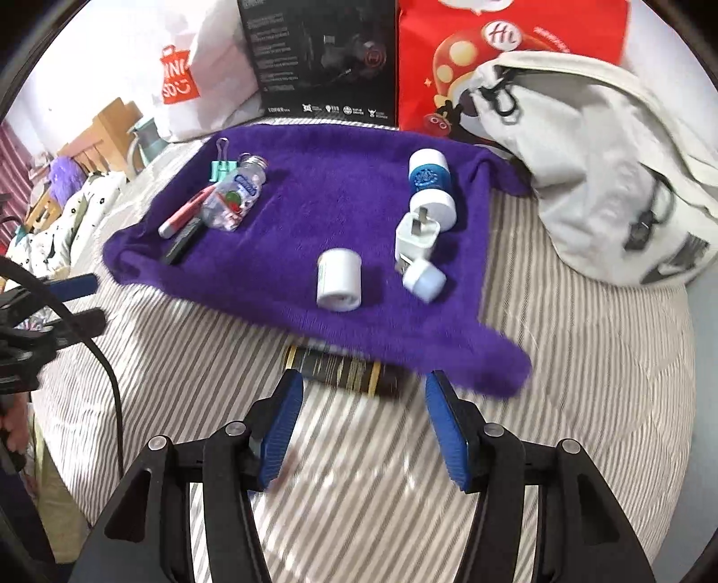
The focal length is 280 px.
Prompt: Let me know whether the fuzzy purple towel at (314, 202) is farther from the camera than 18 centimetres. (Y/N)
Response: Y.

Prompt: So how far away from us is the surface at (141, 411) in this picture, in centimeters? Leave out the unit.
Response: 16.6

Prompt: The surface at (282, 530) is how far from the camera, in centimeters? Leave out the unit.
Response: 13.0

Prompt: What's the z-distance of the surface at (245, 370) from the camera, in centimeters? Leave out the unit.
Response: 18.2

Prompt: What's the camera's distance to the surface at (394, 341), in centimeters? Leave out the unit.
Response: 14.5

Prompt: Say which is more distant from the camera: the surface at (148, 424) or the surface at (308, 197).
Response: surface at (308, 197)

